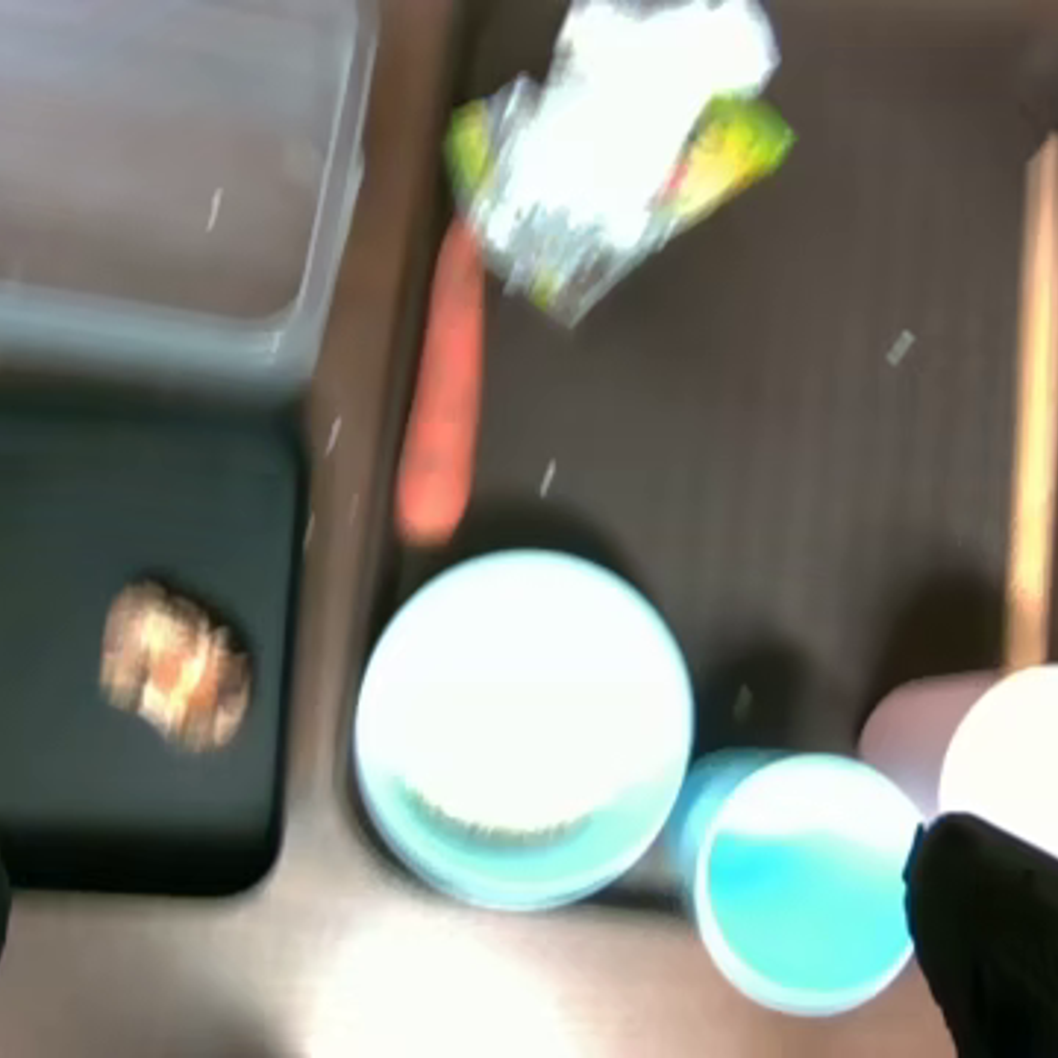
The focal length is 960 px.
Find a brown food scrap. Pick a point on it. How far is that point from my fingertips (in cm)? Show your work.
Where the fingertips would meet: at (450, 868), depth: about 9.5 cm
Brown food scrap: at (174, 665), depth: about 36.4 cm
Forward = object depth - fingertip depth = 36.4 - 9.5 = 26.9 cm
Right of the fingertips: about -10.8 cm
Down from the fingertips: about 1.8 cm
Straight-line distance = sqrt(forward^2 + right^2 + down^2) = sqrt(26.9^2 + (-10.8)^2 + 1.8^2) = 29.0 cm
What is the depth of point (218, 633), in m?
0.368
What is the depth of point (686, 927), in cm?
38.1
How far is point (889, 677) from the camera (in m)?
0.398
